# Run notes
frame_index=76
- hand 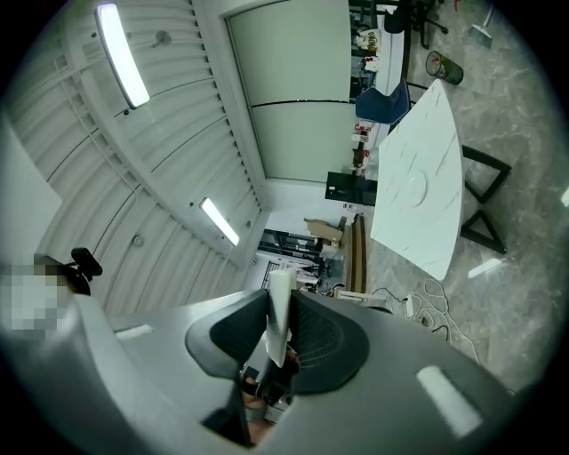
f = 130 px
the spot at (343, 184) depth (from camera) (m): 2.44
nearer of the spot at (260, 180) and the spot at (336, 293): spot at (336, 293)
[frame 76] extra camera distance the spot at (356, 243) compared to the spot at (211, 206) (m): 1.44
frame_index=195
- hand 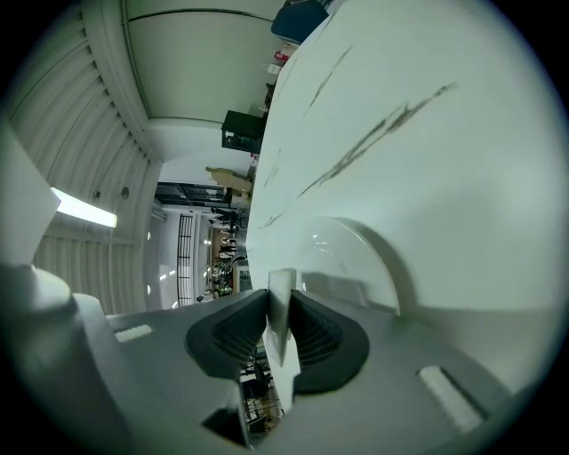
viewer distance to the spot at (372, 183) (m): 0.08
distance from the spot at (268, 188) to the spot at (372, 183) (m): 0.27
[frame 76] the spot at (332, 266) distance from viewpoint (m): 5.09
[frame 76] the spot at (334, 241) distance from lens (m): 4.71
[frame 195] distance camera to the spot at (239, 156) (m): 2.93
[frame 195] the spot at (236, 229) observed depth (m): 6.39
